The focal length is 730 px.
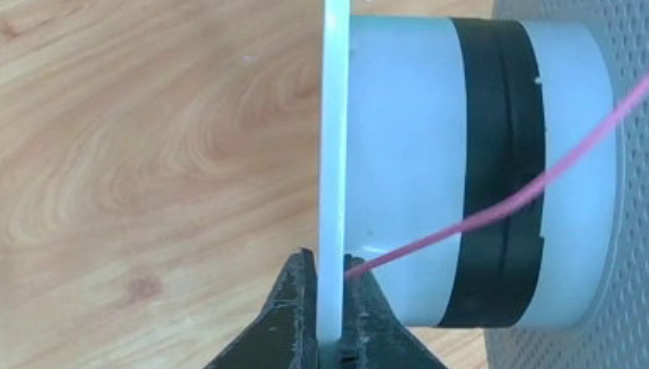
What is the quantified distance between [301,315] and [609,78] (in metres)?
0.09

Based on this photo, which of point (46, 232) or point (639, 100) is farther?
point (46, 232)

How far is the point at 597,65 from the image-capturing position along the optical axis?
15.5 cm

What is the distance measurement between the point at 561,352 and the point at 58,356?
0.27m

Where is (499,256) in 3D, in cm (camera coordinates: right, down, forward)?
(3.7, 1.5, 15.3)

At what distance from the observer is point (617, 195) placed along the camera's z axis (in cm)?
14.6

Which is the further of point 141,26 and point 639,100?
point 141,26

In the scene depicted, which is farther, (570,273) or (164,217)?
(164,217)

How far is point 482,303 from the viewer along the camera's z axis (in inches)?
6.31

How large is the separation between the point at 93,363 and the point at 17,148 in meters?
0.11

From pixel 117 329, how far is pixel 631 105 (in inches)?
11.20

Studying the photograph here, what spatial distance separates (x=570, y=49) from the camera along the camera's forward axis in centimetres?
15.8

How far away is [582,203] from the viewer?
0.485 ft

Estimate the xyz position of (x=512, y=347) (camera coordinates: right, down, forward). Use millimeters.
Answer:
(51, 44, 195)

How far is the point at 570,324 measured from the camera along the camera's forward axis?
0.526ft

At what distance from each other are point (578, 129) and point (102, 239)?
268 mm

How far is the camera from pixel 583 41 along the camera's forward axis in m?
0.16

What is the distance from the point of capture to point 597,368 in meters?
0.15

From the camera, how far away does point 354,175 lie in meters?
0.15

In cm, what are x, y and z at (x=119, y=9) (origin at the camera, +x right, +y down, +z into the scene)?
(-10.2, -8.7, 36.3)

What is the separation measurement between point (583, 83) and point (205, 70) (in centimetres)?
24.5
